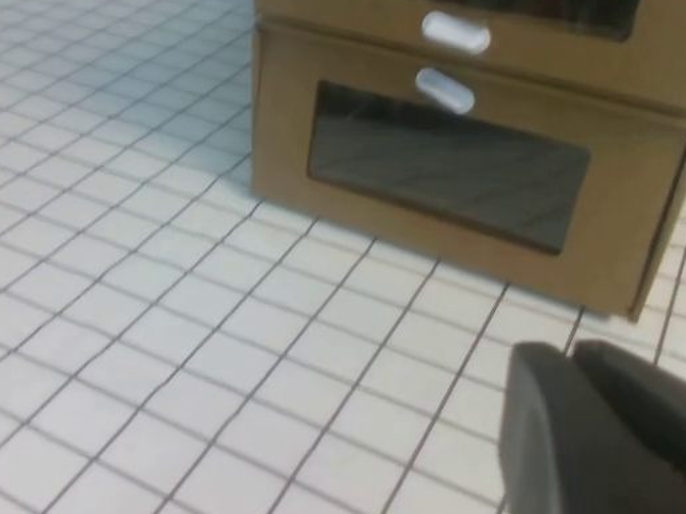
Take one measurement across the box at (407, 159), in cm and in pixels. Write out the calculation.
Actual size ≈ 27.7 cm
Edge pixels: (256, 123), (673, 223)
Size in the image = sqrt((673 - 256)^2 + (223 - 123)^2) = 429 px
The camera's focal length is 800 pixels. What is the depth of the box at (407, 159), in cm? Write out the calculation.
Depth = focal length * actual size / size in the image = 800 * 27.7 / 429 = 51.7 cm
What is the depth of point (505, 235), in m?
0.520
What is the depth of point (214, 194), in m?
0.635
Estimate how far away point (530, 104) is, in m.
0.468
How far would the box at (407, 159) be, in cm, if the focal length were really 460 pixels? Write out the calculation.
Depth = focal length * actual size / size in the image = 460 * 27.7 / 429 = 29.7 cm
